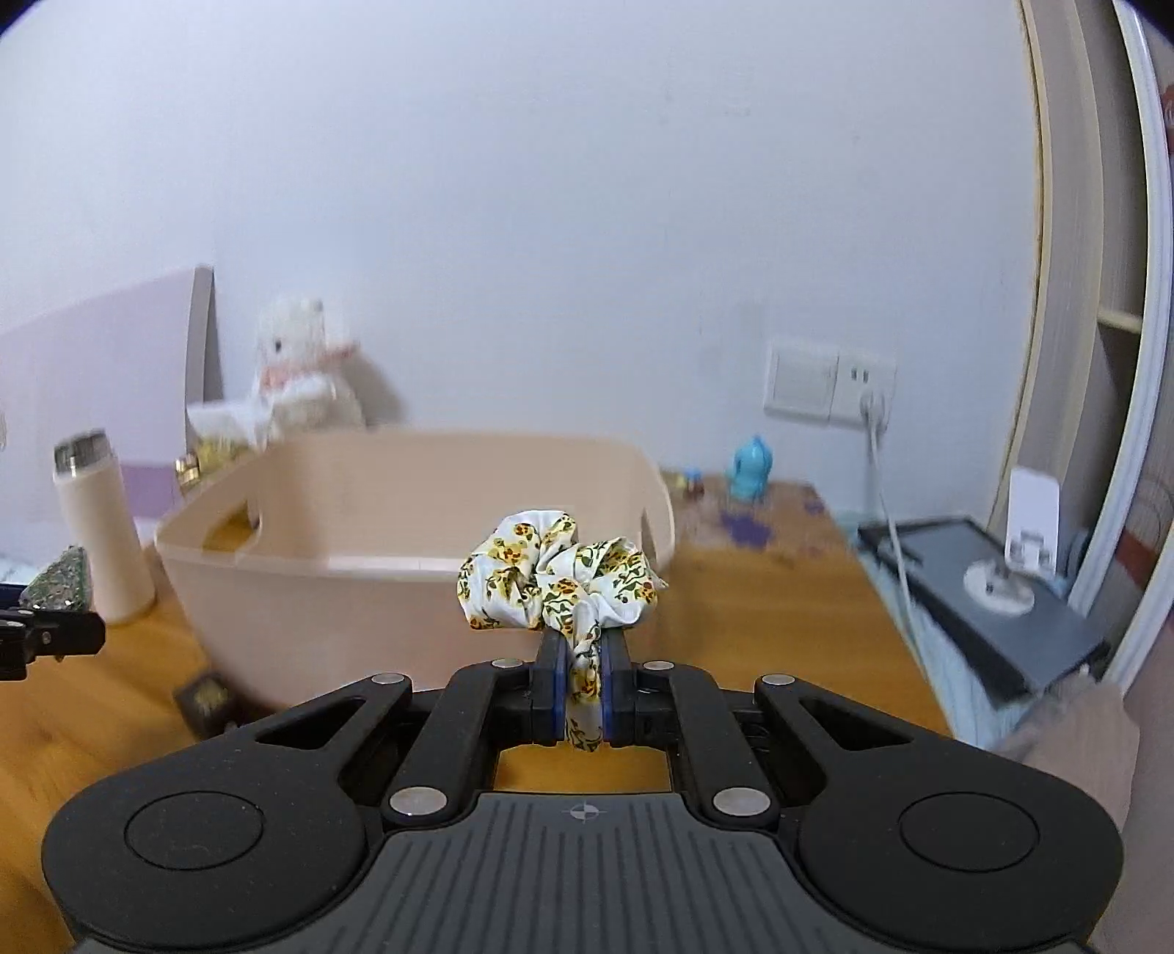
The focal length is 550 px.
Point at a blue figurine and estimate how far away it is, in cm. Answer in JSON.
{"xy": [748, 475], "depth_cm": 56.9}
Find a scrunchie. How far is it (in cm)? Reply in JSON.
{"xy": [532, 577], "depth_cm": 13.9}
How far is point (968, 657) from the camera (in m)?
0.417
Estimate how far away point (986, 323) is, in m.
0.522
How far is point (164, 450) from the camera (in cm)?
61.6
